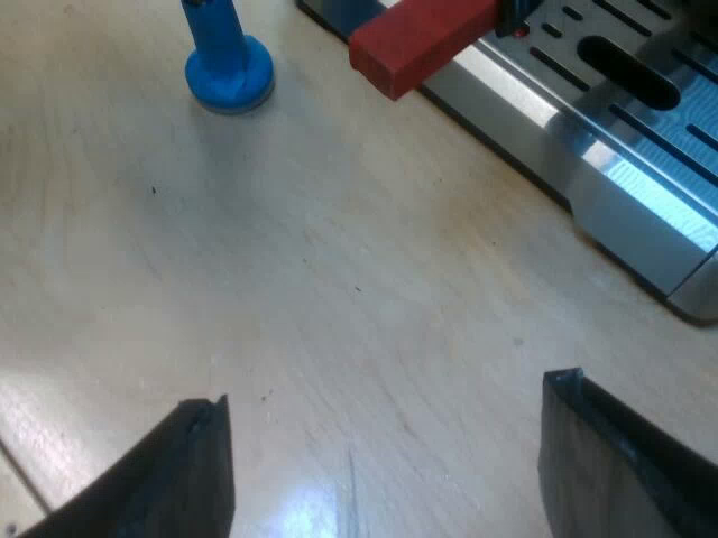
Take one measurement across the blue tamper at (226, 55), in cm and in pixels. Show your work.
Real size ≈ 4.7 cm
Opposite edges: (187, 58), (268, 53)
Apparent size = √((268 − 187)² + (58 − 53)²) = 81 px
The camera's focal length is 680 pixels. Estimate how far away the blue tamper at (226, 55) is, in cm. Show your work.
Distance = focal length × real size ÷ apparent size = 680 × 4.7 ÷ 81 = 39.5 cm
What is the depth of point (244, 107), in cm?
40.2
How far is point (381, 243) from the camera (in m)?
0.369
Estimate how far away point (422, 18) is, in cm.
22.1
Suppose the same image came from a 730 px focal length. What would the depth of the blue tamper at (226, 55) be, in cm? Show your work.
Distance = focal length × real size ÷ apparent size = 730 × 4.7 ÷ 81 = 42.4 cm
